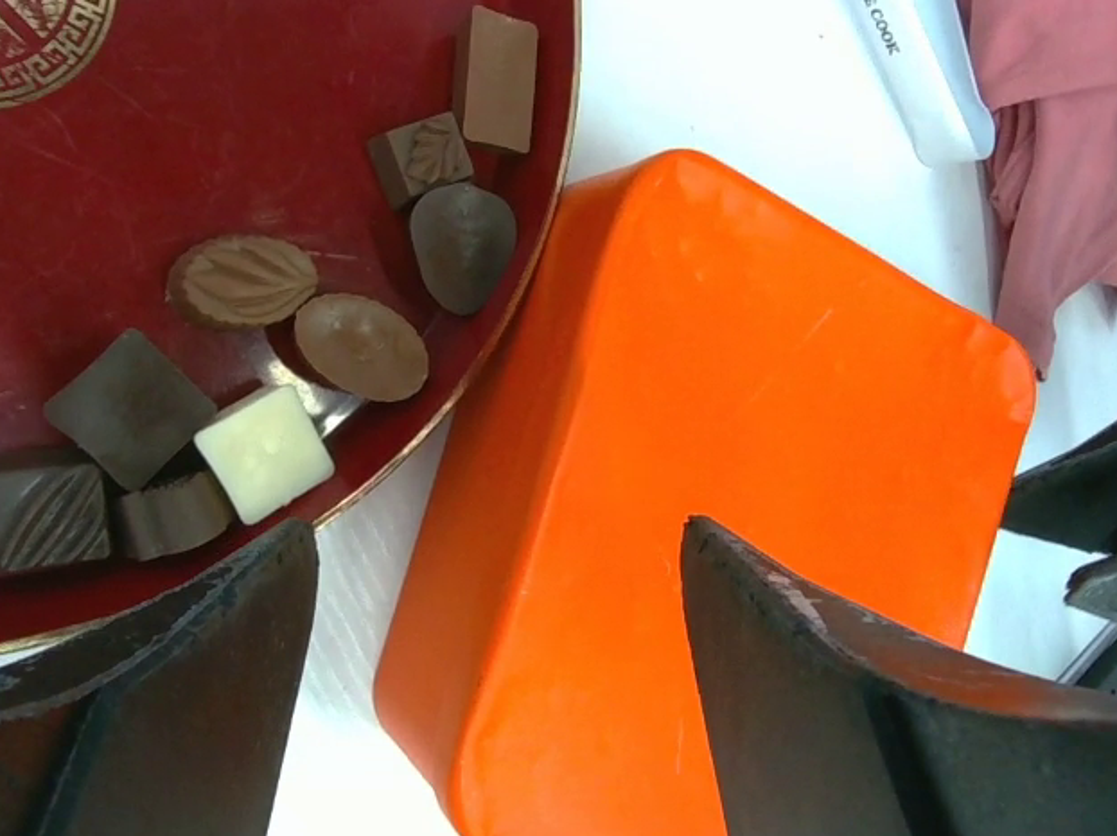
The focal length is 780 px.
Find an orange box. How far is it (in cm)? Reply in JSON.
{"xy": [738, 451], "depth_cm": 21.3}
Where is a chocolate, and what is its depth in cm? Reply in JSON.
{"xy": [243, 280], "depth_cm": 18.8}
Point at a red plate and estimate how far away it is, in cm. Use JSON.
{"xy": [4, 200], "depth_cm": 17.4}
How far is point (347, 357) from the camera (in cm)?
20.0
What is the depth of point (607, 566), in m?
0.195
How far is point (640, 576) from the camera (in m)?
0.201
